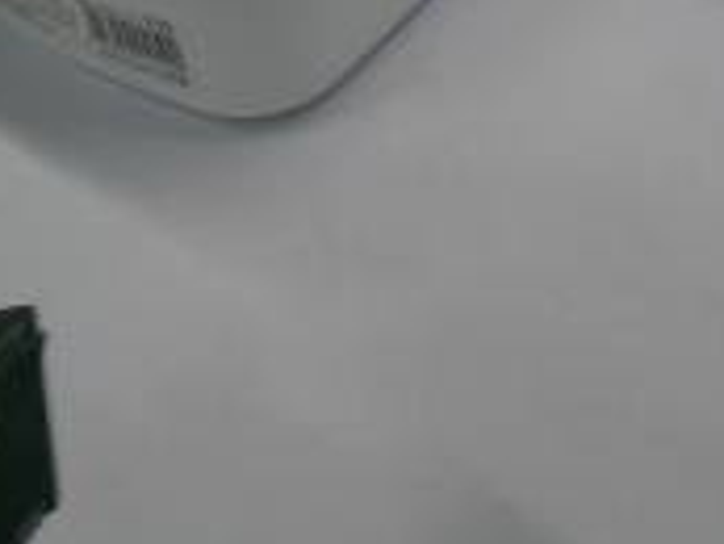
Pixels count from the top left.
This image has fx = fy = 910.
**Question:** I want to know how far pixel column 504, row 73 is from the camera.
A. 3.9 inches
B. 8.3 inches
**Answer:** B.

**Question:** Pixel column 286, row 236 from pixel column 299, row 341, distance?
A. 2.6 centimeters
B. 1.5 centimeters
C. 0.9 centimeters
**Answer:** A.

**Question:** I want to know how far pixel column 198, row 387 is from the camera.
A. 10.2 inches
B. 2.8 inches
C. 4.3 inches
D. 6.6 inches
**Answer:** D.

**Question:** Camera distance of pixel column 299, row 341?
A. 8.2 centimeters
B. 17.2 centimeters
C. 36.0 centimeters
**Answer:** B.

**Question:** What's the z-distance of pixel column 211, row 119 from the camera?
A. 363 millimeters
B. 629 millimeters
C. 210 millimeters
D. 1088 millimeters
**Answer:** C.

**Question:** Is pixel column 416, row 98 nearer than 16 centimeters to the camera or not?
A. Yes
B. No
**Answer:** B.

